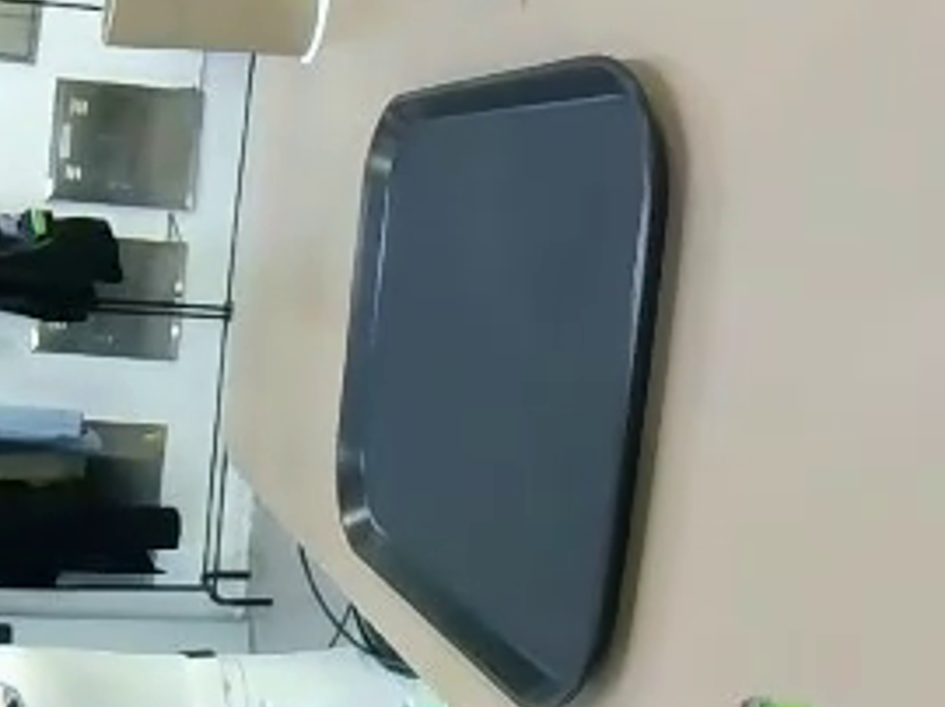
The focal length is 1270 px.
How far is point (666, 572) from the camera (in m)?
0.44
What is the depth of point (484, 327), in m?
0.59
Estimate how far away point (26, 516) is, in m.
3.90
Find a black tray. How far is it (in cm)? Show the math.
Position in the image: (516, 187)
Edges: (467, 652), (529, 71)
Span in the image = √((529 - 467)² + (652 - 71)²) = 584 px
True span ≈ 26.3 cm
Depth = focal length · true span / span in the image = 1270 · 26.3 / 584 = 57.2 cm
